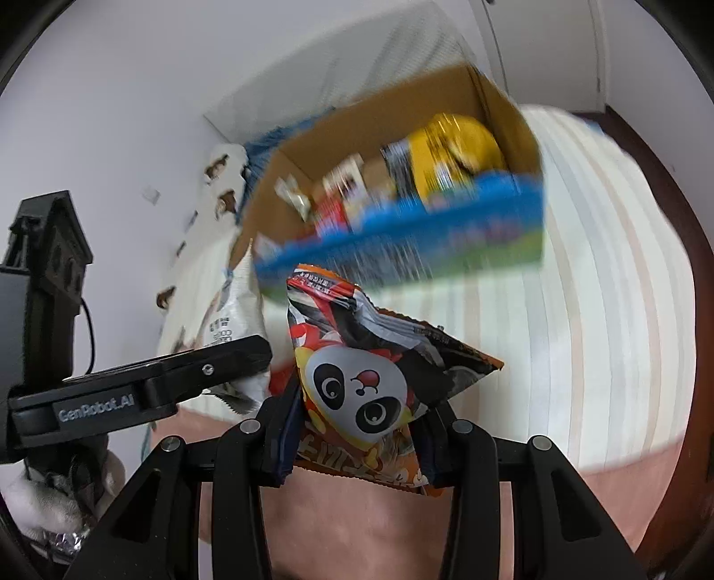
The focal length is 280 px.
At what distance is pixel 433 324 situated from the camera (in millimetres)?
281

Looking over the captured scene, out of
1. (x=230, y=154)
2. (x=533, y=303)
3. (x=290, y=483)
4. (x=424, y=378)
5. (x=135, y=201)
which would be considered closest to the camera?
(x=424, y=378)

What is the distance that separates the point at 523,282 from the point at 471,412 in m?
0.138

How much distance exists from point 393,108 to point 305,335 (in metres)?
0.392

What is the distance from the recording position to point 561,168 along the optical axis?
0.791 feet

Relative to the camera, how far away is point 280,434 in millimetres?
73

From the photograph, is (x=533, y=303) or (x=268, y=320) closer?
(x=533, y=303)

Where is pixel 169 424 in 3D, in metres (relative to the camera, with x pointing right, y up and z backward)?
(-0.464, -0.301, -0.530)

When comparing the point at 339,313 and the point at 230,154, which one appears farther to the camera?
the point at 230,154

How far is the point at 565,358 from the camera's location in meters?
0.195

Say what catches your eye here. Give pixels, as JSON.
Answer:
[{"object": "cookie packet", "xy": [232, 312]}]

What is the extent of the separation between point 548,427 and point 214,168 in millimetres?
1901

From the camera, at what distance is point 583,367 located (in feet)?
0.593

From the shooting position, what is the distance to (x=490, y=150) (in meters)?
0.240

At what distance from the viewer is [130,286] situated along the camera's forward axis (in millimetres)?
975

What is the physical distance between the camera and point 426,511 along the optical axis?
0.226m

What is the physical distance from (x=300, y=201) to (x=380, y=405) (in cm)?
40.8

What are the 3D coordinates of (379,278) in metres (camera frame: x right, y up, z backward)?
(0.026, 0.027, -0.285)
